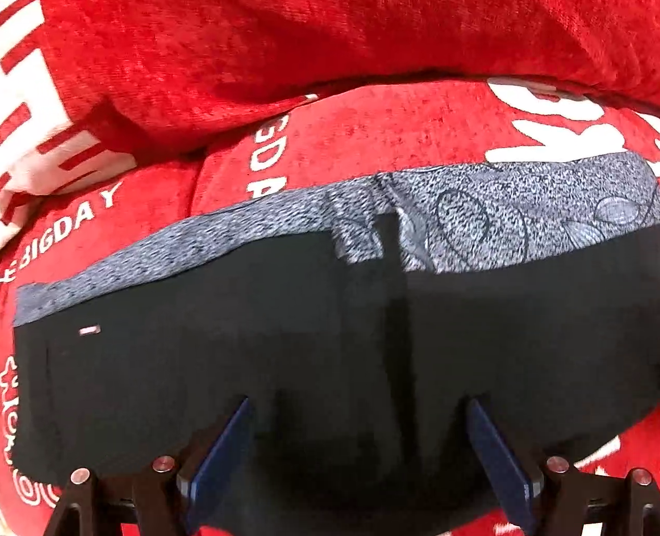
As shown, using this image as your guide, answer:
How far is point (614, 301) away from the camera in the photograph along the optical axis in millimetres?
115

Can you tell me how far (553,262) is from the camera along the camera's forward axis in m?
0.128

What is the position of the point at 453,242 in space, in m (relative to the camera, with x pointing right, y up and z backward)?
(0.056, 0.013, -0.138)

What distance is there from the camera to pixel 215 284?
181mm

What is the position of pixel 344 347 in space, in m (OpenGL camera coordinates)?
(0.007, -0.036, -0.144)

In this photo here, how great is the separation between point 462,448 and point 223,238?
166mm

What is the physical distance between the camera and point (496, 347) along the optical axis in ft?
0.400

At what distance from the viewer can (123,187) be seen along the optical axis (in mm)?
266

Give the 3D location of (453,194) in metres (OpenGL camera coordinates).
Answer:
(0.058, 0.037, -0.144)

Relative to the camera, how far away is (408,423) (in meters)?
0.121

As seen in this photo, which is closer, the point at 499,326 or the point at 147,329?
the point at 499,326

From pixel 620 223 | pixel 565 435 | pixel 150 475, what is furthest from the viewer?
pixel 620 223

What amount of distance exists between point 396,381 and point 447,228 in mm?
73

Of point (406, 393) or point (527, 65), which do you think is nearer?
point (406, 393)

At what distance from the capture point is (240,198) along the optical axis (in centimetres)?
23.7

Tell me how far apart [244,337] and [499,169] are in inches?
6.54

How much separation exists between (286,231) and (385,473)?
5.20 inches

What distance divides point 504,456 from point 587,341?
3.43 inches

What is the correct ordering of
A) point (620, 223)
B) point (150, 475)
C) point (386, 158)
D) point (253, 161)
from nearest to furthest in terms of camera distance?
1. point (150, 475)
2. point (620, 223)
3. point (386, 158)
4. point (253, 161)

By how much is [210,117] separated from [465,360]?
256 mm

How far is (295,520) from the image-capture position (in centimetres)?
12.1

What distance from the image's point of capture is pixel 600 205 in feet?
0.426

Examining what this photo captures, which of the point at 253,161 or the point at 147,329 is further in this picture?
the point at 253,161
